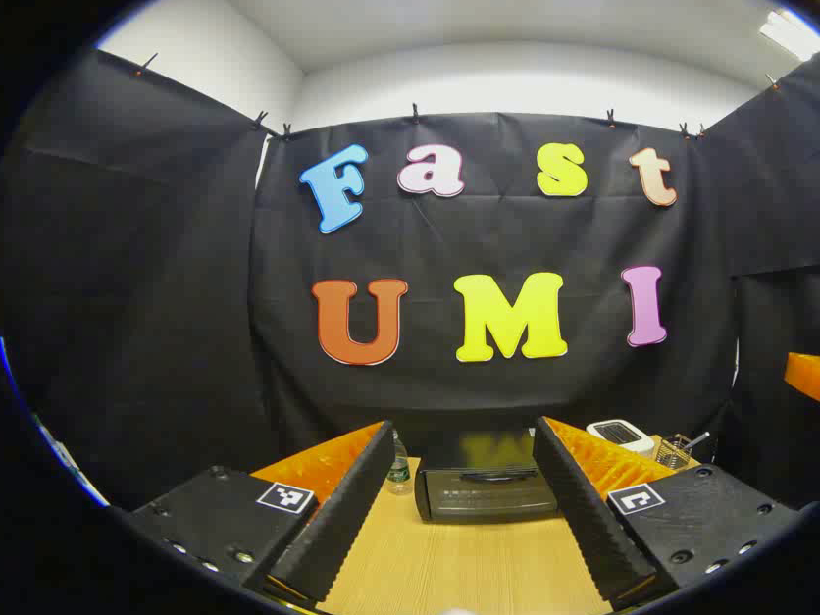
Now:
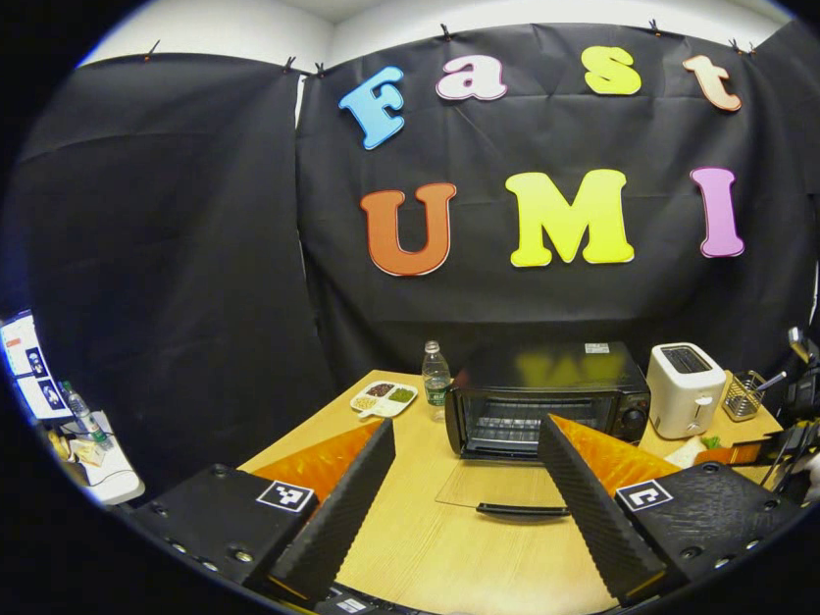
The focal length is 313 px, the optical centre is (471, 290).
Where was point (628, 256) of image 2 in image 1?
[562, 351]
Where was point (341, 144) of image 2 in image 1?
[298, 222]
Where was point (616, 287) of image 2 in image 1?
[550, 377]
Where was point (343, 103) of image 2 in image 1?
[305, 177]
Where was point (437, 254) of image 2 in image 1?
[386, 347]
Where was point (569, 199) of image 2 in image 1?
[511, 301]
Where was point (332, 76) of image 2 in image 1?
[297, 142]
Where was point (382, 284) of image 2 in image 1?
[330, 370]
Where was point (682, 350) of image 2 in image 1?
[613, 426]
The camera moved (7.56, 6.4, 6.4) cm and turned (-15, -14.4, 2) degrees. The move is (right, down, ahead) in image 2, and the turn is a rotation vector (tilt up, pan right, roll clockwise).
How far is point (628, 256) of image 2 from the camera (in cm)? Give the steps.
Match in image 1: (562, 351)
Lens distortion: too large to triangulate
Depth by eye ≈ 76.3 cm
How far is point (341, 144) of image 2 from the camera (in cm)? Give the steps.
Match in image 1: (298, 222)
Lens distortion: too large to triangulate
Depth by eye ≈ 88.0 cm
